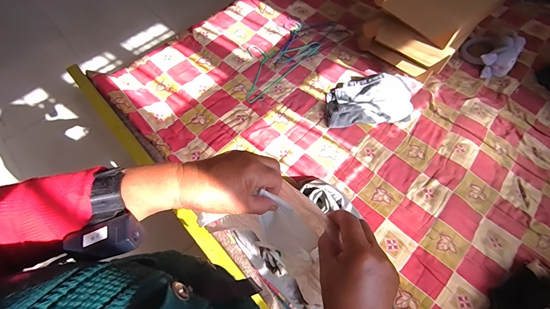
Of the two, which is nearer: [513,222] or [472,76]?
[513,222]

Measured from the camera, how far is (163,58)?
1038 mm

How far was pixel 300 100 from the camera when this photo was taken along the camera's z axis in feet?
3.225

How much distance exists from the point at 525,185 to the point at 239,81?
977mm

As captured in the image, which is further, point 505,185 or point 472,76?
point 472,76

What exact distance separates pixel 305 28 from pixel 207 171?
40.14 inches

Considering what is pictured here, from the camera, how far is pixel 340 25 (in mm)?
1130

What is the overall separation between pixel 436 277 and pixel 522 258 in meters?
0.238

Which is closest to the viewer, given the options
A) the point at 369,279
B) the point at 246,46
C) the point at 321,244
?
the point at 369,279

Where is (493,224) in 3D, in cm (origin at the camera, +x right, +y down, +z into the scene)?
(61.5, 19.7, 76.9)

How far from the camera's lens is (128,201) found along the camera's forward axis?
0.935 ft

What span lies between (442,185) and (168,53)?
105.6 cm

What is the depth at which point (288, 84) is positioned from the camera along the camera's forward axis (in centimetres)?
101.8

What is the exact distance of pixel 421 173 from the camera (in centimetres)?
83.7

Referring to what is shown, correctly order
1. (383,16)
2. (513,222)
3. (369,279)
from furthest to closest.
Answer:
(383,16) → (513,222) → (369,279)

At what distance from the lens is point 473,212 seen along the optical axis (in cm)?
78.1

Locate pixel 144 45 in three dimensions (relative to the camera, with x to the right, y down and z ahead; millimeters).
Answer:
(-853, -716, 1790)

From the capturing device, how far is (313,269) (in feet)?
1.052

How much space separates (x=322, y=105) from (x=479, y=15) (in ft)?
1.814

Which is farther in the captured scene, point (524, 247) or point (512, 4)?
point (512, 4)

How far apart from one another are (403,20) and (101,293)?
99.8 cm

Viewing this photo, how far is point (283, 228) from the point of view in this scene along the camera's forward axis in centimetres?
34.8

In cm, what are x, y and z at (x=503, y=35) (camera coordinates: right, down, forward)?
(87.3, -45.7, 104.5)
